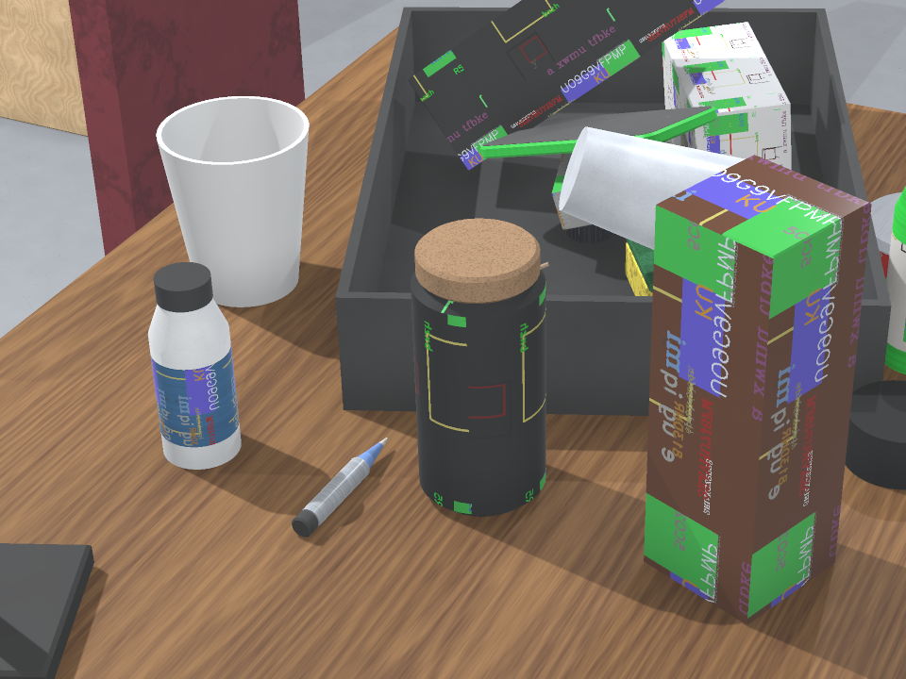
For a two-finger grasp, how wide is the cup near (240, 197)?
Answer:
Close to 7.8 centimeters.
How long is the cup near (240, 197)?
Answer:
That's around 13.1 centimeters.
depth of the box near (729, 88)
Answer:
About 125.6 centimeters from the camera.
